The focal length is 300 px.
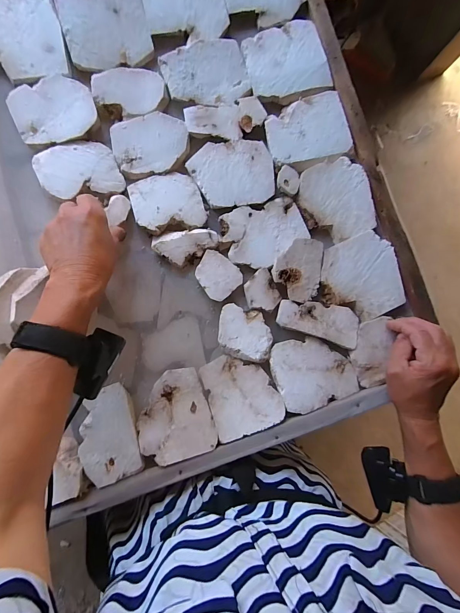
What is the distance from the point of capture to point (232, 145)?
0.415 meters

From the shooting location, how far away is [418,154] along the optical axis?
143.6 cm

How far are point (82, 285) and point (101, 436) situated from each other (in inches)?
7.37

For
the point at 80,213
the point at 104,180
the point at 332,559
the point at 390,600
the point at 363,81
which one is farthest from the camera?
the point at 363,81

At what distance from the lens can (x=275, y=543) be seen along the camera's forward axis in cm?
23.8

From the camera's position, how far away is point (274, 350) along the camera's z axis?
0.397 meters

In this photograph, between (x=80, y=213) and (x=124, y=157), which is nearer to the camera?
(x=80, y=213)

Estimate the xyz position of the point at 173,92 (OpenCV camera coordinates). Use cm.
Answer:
(-7.8, -29.5, 41.7)

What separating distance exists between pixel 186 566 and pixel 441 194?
166.7 centimetres

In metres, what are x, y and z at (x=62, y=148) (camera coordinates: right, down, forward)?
(-0.217, -0.205, 0.392)

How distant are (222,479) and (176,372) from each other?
14.0cm

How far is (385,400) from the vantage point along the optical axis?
0.384 metres

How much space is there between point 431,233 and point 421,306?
1.155 m

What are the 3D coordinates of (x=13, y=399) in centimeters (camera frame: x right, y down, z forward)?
(-16.6, 7.1, 23.3)

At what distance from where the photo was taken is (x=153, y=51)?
420 mm

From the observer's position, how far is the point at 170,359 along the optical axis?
1.404ft

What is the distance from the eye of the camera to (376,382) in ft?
1.305

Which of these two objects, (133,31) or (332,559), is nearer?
(332,559)

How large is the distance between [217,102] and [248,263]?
229 millimetres

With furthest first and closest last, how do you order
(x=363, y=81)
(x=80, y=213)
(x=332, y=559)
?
(x=363, y=81) → (x=80, y=213) → (x=332, y=559)

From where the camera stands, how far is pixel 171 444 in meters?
0.365

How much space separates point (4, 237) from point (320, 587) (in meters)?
0.474

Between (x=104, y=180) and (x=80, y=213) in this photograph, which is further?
(x=104, y=180)
